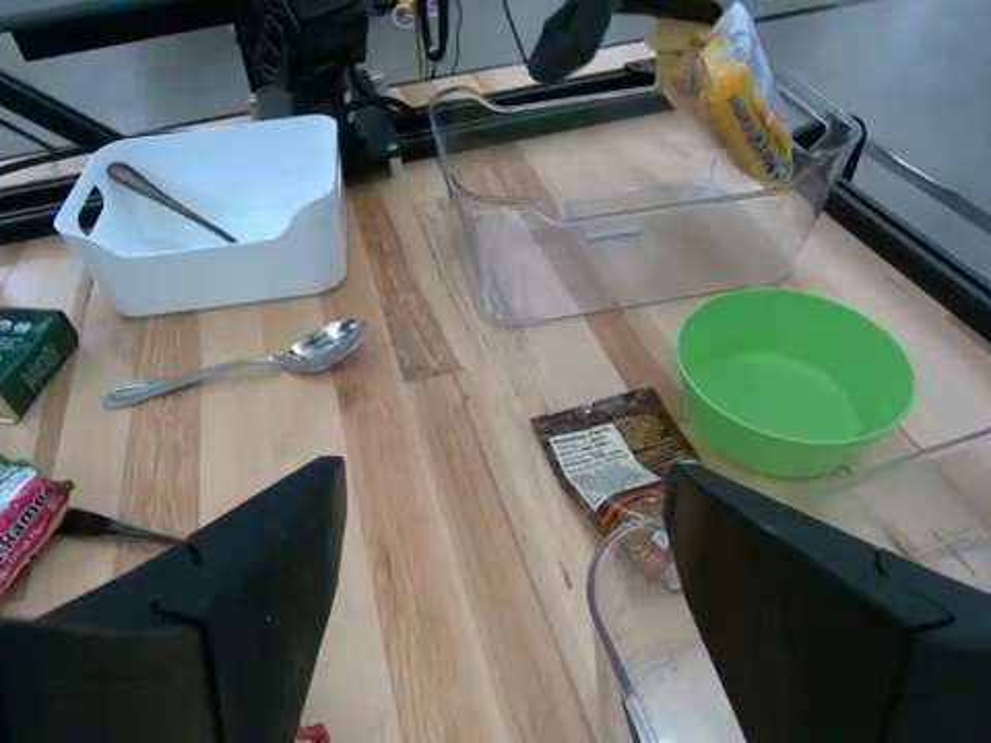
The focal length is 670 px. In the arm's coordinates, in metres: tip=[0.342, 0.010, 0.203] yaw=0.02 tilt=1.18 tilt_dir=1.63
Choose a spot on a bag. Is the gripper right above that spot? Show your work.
Bag: at (736, 93)
Spot straight below the gripper: below the picture
Error right in the picture ≈ 0.155 m
Error up in the picture ≈ 0.335 m
Picture right, in the arm's axes = (cos(yaw), sin(yaw)) = (cos(0.02), sin(0.02)) = (1.000, 0.020)
Picture up, in the arm's axes = (-sin(yaw), cos(yaw)) = (-0.020, 1.000)
Move = error right × picture right + error up × picture up = 0.155 × (1.000, 0.020) + 0.335 × (-0.020, 1.000) = (0.148, 0.338) m
Target = tip + move = (0.342, 0.010) + (0.148, 0.338) = (0.490, 0.348) m
Length of the move = √(0.148² + 0.338²) = 0.369 m
Lined up (within 0.02 m)? 0.369 ≥ 0.02, so no
